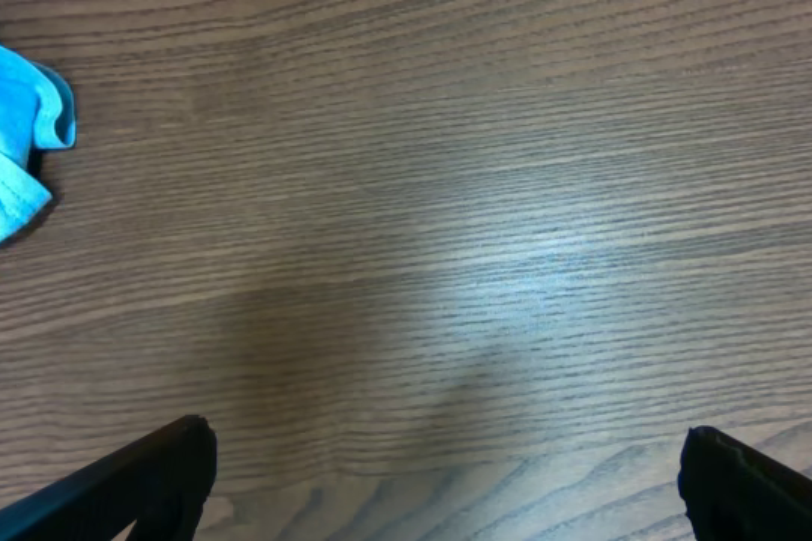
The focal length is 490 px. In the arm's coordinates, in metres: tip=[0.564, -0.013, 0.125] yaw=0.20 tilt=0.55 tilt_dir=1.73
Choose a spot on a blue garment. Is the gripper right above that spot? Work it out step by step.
Blue garment: pixel (20, 95)
Going straight down, the gripper lands at: (440, 372)
Error right in the image: about -0.181 m
Error up in the image: about 0.115 m
Image right, in the arm's axes = (cos(yaw), sin(yaw)) = (cos(0.20), sin(0.20)) = (0.980, 0.199)
Image up, in the arm's axes = (-sin(yaw), cos(yaw)) = (-0.199, 0.980)
Move = error right * image right + error up * image up = -0.181 * (0.980, 0.199) + 0.115 * (-0.199, 0.980) = (-0.200, 0.077) m
New position = tip + move = (0.564, -0.013) + (-0.200, 0.077) = (0.364, 0.064) m
Length of the move = sqrt((-0.200)^2 + 0.077^2) = 0.214 m
Lined up (within 0.02 m)? 0.214 >= 0.02, so no
